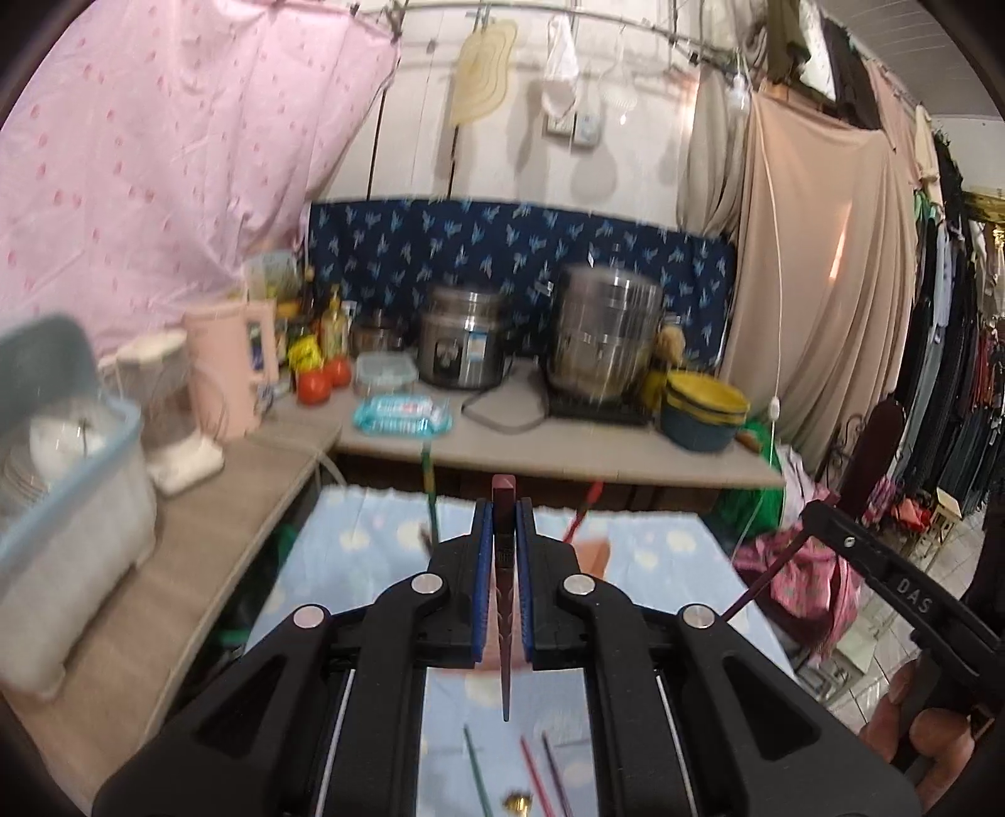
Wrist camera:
Suppose two grippers wait at opposite side edges of the image. Which one, right or left, has the shorter reach to the pink kettle?
[A] right
[B] left
=> B
Reading across the image the way English is read, which one comes later, the cooker or the pink kettle?
[A] the pink kettle
[B] the cooker
=> B
If the only one of the pink kettle and the cooker left unmoved is the one nearest the lens, is the pink kettle left unmoved?
[A] yes
[B] no
=> A
Would the cooker take up more of the picture if it were relocated to the pink kettle's position?
[A] yes
[B] no
=> A
